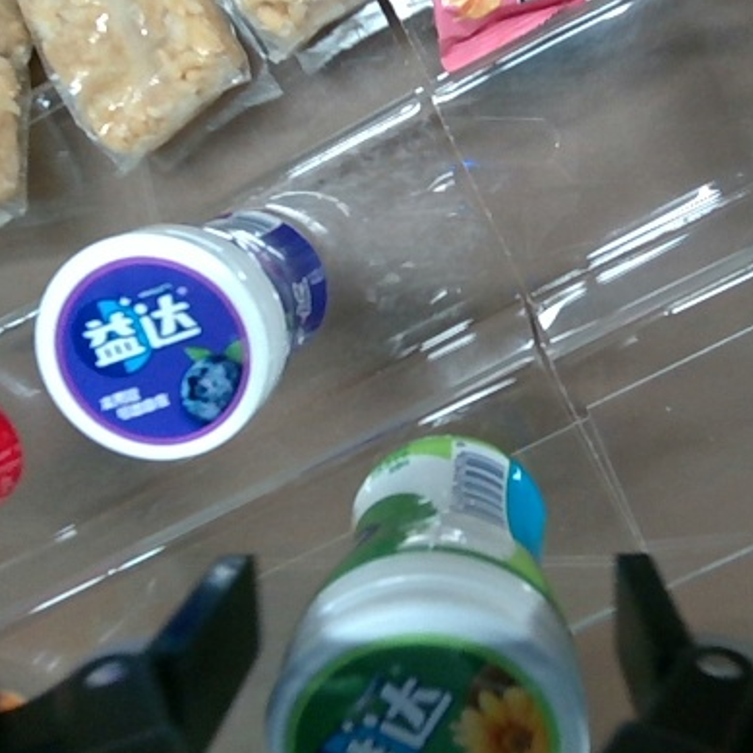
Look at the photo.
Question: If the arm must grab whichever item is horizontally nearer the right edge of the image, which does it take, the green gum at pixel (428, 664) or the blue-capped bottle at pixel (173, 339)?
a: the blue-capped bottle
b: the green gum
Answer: b

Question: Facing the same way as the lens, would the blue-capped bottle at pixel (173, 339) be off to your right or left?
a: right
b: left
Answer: b

